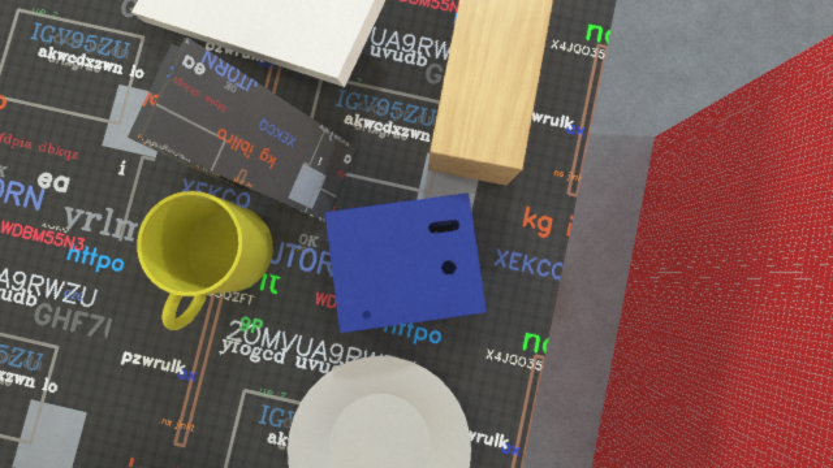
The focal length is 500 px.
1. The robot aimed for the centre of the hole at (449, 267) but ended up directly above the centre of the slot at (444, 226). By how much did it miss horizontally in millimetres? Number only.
37
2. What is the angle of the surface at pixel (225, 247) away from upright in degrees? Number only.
90
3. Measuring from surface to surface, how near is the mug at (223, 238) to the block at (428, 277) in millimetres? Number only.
63
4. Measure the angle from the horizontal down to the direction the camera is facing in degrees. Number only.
85
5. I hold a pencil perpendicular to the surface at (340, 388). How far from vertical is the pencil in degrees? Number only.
14
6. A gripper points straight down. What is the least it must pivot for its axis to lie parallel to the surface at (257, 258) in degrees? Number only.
0
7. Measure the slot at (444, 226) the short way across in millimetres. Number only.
10
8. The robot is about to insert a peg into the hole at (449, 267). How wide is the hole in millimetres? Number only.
14
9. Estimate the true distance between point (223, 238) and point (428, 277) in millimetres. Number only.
209
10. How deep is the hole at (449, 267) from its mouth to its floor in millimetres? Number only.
27
